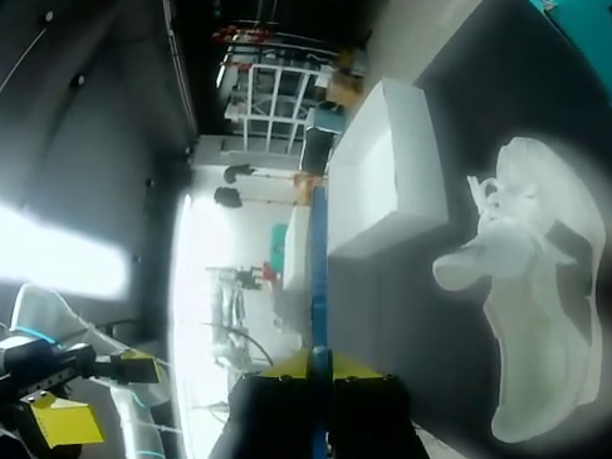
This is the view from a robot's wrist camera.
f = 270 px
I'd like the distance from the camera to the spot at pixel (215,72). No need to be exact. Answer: The camera is 407 centimetres from the spot at pixel (215,72).
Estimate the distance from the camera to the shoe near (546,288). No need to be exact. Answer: Close to 12 centimetres.
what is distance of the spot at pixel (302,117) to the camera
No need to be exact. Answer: Close to 403 centimetres.
